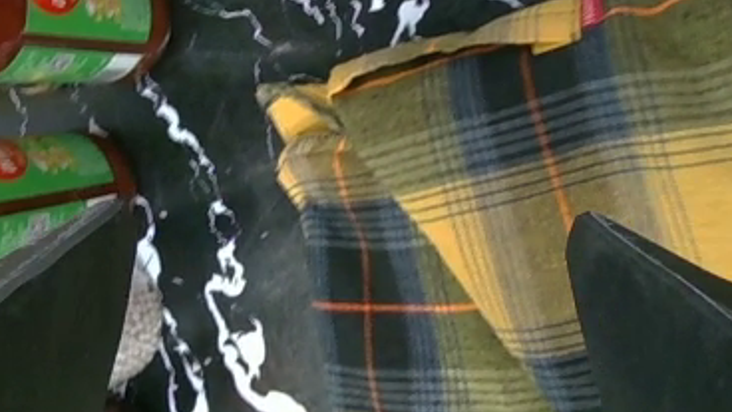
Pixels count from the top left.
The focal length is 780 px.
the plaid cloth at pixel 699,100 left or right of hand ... right
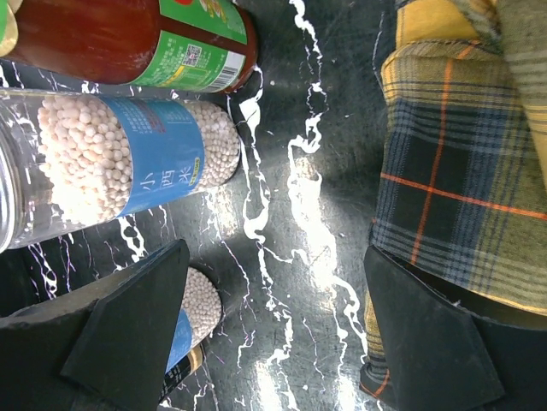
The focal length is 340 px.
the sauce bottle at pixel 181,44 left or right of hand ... left
